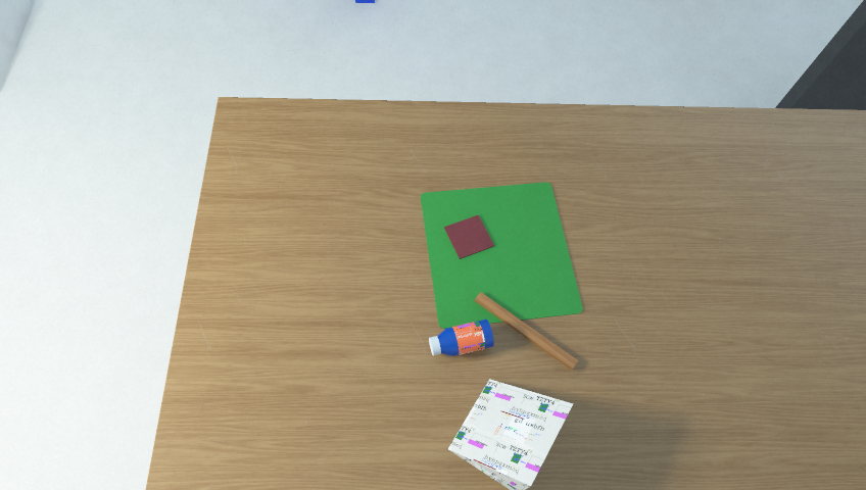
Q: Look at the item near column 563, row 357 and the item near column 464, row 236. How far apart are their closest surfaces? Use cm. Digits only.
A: 7.5
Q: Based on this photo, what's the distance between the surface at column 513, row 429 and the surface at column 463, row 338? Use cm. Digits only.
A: 16.3
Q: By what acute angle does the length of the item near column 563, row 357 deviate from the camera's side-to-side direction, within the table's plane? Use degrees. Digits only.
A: 37
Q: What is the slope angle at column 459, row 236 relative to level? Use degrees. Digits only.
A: 0
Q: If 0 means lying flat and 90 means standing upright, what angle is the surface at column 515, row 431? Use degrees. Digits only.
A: 42
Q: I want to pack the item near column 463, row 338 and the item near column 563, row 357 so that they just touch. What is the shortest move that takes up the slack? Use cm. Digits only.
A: 2.6
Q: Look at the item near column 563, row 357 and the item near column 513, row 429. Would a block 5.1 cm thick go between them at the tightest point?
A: Yes.
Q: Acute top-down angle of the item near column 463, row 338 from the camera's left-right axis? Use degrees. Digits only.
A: 14
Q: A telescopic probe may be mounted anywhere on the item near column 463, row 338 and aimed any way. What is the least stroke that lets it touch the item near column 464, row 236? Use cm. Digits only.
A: 13.0
